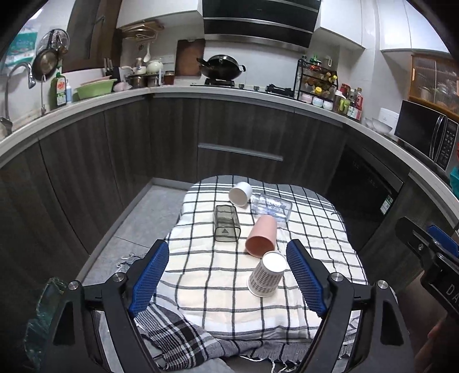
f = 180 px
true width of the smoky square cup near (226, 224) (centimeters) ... 7
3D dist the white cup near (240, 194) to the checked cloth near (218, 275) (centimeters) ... 27
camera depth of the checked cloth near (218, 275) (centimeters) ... 37
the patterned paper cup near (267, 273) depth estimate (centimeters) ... 30
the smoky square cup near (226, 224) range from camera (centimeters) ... 51
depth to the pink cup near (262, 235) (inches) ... 15
